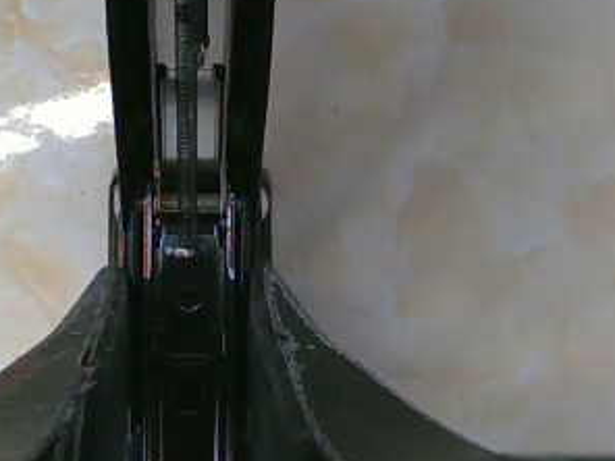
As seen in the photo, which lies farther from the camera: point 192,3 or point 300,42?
point 300,42

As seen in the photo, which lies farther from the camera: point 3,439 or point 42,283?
point 42,283

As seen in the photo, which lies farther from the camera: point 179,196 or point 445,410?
point 445,410

